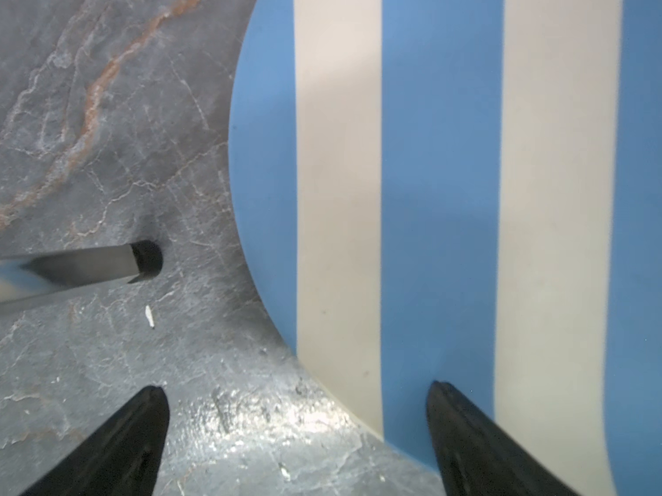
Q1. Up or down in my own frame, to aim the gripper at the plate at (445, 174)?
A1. In the tool frame, pointing straight at the plate at (445, 174) requires the gripper to move up.

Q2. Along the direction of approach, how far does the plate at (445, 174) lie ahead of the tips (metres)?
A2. Only counting the approach direction, the plate at (445, 174) is forward of the fingertip plane by 0.029 metres.

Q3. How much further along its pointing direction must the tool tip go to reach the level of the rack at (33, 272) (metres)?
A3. The approach-axis offset between the TCP and the rack at (33, 272) is 0.005 metres.

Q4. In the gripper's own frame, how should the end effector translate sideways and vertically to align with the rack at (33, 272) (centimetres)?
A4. To line the gripper up with the rack at (33, 272) in its own frame, it should move 6.9 centimetres left and 4.3 centimetres up.

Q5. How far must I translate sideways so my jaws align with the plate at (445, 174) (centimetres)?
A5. I need to move sideways to line up with the plate at (445, 174), and the move is 4.9 centimetres right.

